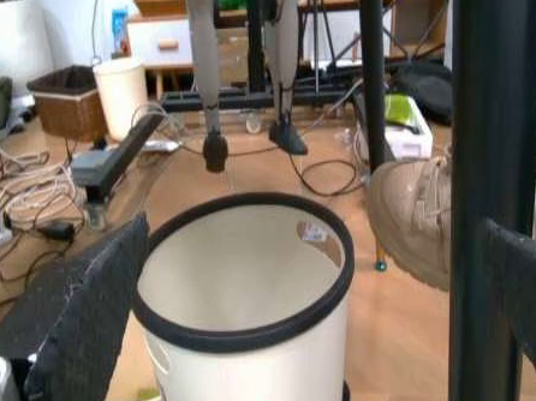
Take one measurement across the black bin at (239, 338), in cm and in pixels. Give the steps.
Physical span ≈ 18.7 cm
Edge pixels: (147, 338), (345, 338)
Apparent span = 345 - 147 = 198 px
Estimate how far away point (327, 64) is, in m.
2.026
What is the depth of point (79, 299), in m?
0.080
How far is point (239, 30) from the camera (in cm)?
210.3
